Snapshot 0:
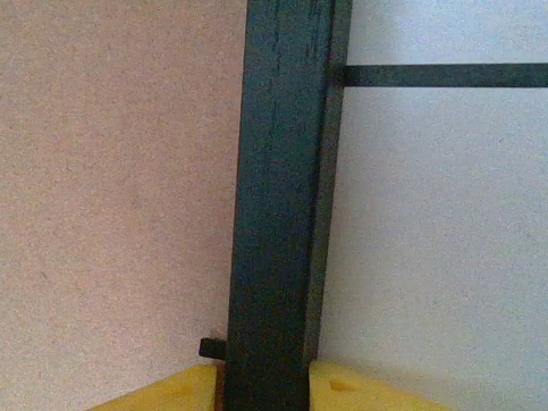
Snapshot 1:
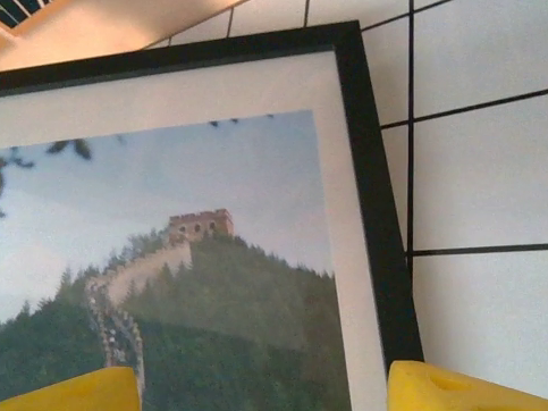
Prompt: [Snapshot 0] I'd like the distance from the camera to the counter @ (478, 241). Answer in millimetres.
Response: 82 mm

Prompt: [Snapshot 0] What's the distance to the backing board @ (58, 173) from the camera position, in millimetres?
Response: 111 mm

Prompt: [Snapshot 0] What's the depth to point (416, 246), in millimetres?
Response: 86 mm

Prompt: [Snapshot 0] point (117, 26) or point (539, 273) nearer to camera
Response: point (539, 273)

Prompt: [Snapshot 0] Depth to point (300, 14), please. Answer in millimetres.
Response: 77 mm

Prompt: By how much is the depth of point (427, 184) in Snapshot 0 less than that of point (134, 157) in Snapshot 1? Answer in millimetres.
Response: 215 mm

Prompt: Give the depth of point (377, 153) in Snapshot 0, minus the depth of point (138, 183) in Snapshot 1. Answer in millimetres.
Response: -204 mm

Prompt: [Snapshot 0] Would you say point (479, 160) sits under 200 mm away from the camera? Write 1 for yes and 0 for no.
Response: 1

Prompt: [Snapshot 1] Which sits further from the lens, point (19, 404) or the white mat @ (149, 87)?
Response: the white mat @ (149, 87)

